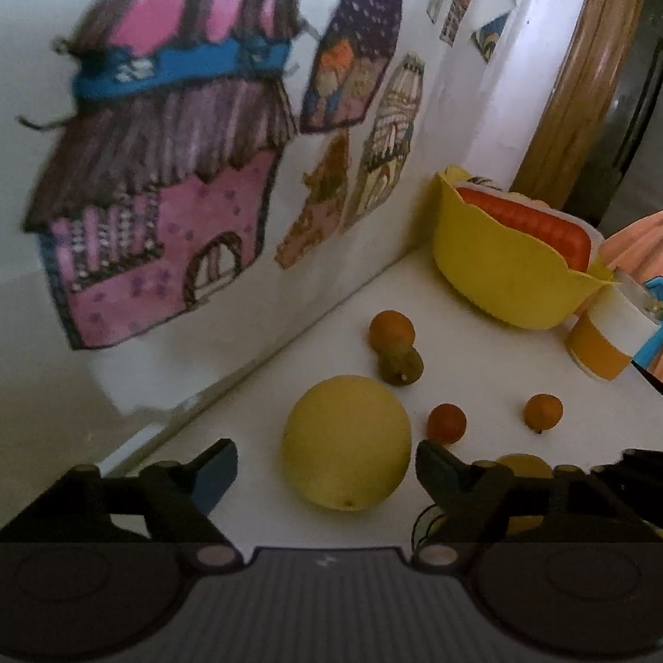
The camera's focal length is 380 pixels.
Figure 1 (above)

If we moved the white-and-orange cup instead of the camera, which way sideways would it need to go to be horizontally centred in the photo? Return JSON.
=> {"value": "left"}
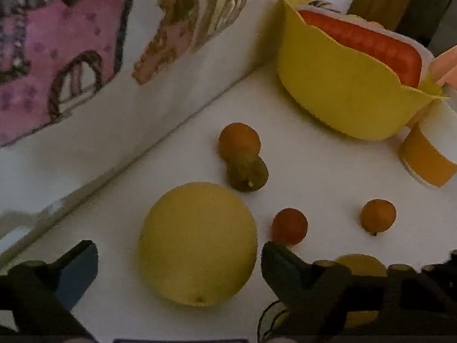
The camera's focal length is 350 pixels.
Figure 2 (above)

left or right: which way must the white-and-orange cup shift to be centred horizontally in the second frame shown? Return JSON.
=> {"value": "left"}
